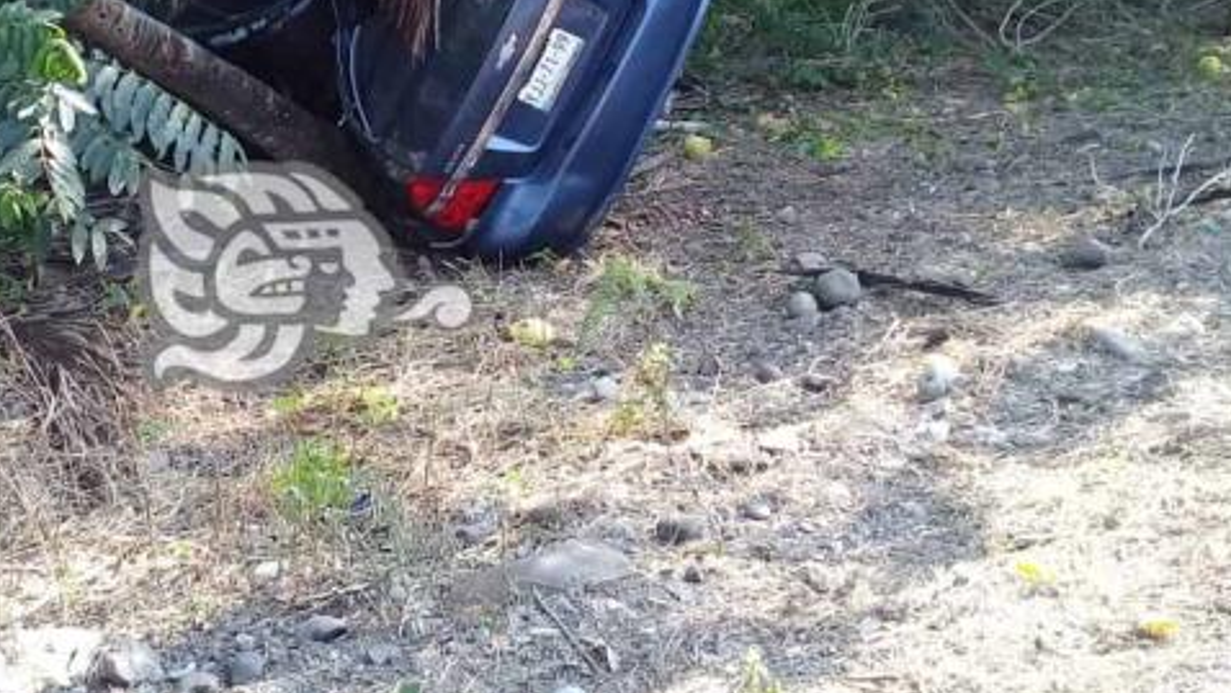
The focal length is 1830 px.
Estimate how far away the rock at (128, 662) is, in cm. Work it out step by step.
Endpoints: (93, 665), (162, 665)
Real size ≈ 14.4 cm
Apparent size = 162 − 93 = 69 px
Distance from the camera = focal length × real size / apparent size = 1830 × 14.4 / 69 = 381.9 cm
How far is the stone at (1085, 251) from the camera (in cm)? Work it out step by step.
Endpoints: (1056, 253), (1113, 253)
Real size ≈ 18.6 cm
Apparent size = 1113 − 1056 = 57 px
Distance from the camera = focal length × real size / apparent size = 1830 × 18.6 / 57 = 597.2 cm
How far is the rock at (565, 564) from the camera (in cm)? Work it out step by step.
Endpoints: (513, 569), (631, 563)
Real size ≈ 26.8 cm
Apparent size = √((631 − 513)² + (569 − 563)²) = 118 px
Distance from the camera = focal length × real size / apparent size = 1830 × 26.8 / 118 = 415.6 cm
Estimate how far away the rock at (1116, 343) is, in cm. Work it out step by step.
Endpoints: (1084, 332), (1155, 358)
Real size ≈ 21.4 cm
Apparent size = √((1155 − 1084)² + (358 − 332)²) = 76 px
Distance from the camera = focal length × real size / apparent size = 1830 × 21.4 / 76 = 515.3 cm
